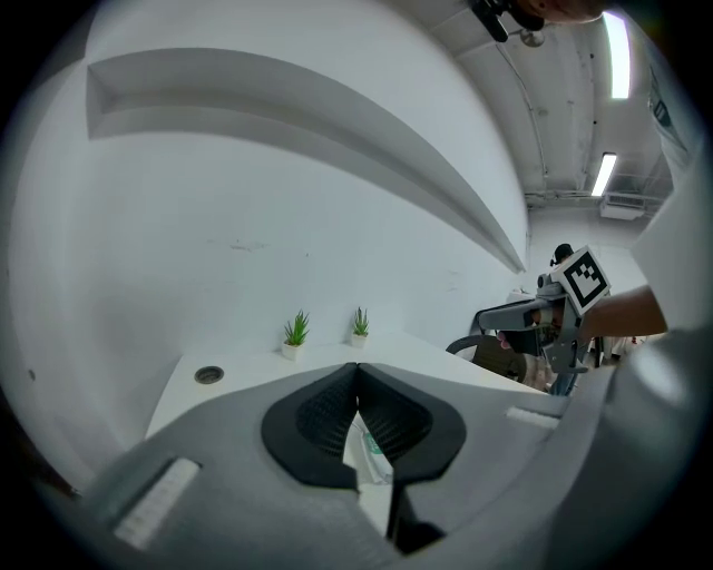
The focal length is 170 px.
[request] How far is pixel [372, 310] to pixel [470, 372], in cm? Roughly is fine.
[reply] around 40 centimetres
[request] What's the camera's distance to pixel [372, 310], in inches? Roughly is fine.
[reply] around 25 inches
